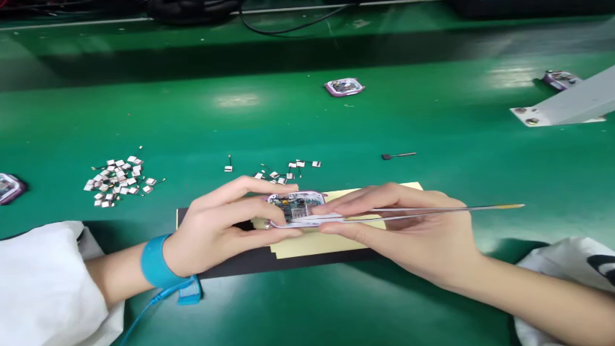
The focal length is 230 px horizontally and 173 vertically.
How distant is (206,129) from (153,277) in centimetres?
21.8

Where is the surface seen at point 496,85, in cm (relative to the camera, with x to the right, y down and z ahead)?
(28.5, -18.6, 43.1)

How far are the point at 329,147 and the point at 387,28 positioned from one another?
478 mm

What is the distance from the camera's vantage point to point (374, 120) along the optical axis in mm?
334

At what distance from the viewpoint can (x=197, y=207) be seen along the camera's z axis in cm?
15.9

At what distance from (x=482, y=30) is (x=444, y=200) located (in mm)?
576

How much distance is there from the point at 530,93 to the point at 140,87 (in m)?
0.599

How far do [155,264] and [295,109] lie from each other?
0.287 m

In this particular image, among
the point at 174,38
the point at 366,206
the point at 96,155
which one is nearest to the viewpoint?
the point at 366,206

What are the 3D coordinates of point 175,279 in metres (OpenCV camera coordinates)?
(-0.106, 0.114, 0.177)

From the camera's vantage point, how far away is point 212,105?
1.017ft

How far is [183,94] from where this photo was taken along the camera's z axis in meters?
0.319

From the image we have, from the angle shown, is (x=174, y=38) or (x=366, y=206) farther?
(x=174, y=38)

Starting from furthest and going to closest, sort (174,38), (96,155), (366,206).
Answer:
(174,38), (96,155), (366,206)

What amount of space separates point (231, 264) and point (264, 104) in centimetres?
27.1

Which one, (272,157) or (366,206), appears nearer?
(366,206)

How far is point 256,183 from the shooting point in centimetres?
17.4

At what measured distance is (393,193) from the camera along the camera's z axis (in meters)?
0.163

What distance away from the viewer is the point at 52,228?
5.54 inches

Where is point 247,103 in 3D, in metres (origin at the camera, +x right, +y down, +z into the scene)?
(-0.089, -0.138, 0.323)

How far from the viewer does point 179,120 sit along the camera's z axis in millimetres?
282

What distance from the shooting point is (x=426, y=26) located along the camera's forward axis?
0.524m
